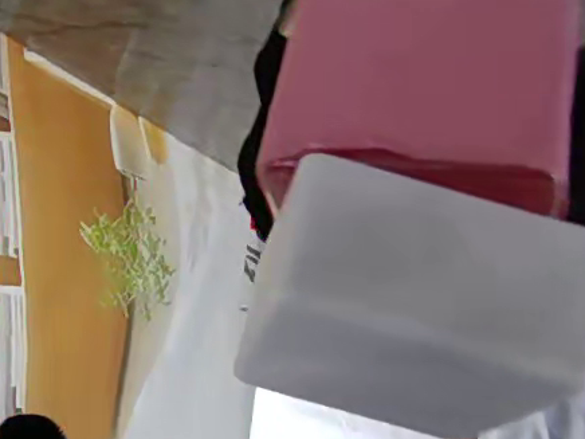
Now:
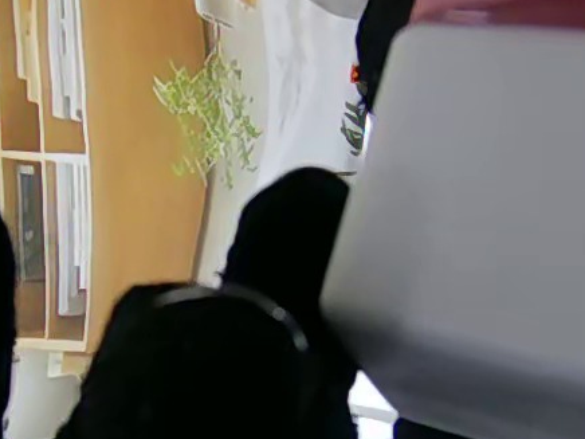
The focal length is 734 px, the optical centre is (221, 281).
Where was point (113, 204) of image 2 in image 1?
[45, 332]
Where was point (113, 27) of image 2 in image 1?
[45, 179]
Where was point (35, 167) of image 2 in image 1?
out of view
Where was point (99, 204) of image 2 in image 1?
[33, 332]
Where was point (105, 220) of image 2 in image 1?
[38, 346]
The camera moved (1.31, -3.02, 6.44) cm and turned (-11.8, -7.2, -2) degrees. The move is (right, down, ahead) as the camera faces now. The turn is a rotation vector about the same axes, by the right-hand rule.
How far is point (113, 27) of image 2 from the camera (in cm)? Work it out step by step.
Match in image 1: (45, 179)
Lens distortion: small
With the camera's turn undone = (45, 179) rotated by (11.8, 7.2, 2) degrees = (140, 17)
Disparity in x = 140 − 113 = 27 px
Pixels from centre = 140 − 221 = -81 px
Depth = (focal length × move right − pixels from centre × move ahead) / disparity = (734 × 1.31 − (-81) × 6.44) / 27 = (961.54 − (-521.64)) / 27 = 1483.18 / 27 = 54.9 cm
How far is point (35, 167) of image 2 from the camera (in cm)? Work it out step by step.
Match in image 1: out of view, so can't triangulate
Estimated depth ≈ 47.7 cm
